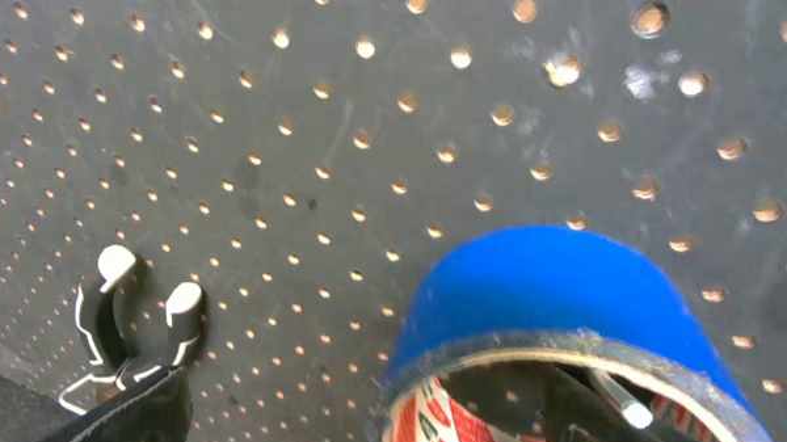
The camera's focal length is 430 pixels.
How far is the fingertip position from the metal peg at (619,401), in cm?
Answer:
5 cm away.
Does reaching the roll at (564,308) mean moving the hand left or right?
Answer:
Going by the photo, right.
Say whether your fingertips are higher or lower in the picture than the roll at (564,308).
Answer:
In the picture, the fingertips appear lower than the roll at (564,308).
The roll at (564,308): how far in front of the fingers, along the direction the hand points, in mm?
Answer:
8 mm from the fingertips.
